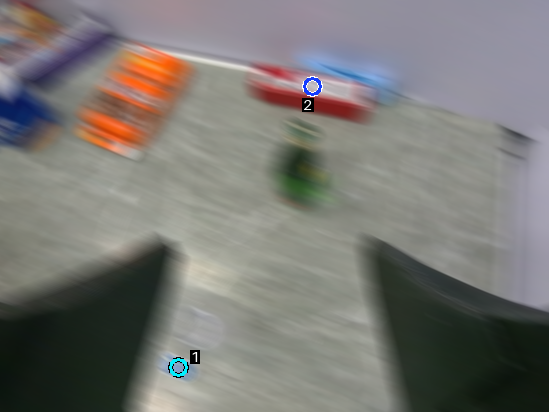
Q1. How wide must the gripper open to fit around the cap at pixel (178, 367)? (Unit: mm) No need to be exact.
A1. 30 millimeters

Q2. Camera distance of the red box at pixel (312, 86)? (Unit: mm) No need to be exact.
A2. 562 millimeters

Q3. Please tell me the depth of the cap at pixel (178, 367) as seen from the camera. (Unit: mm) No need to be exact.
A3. 454 millimeters

